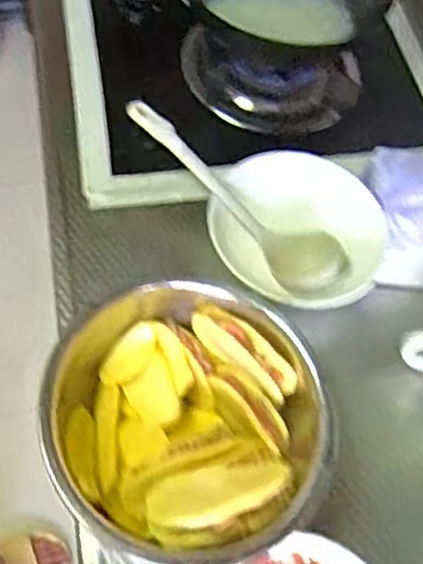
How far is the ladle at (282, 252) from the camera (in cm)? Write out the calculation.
Edges: (127, 114), (348, 272)
Actual size ≈ 27.9 cm
Size in the image = sqrt((348 - 127)^2 + (272 - 114)^2) = 272 px
Focal length ≈ 670 px
Distance = focal length * actual size / size in the image = 670 * 27.9 / 272 = 68.7 cm
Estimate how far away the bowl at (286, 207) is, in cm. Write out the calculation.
Edges: (207, 230), (389, 231)
Actual size ≈ 19.2 cm
Size in the image = sqrt((389 - 207)^2 + (231 - 230)^2) = 182 px
Distance = focal length * actual size / size in the image = 670 * 19.2 / 182 = 70.7 cm
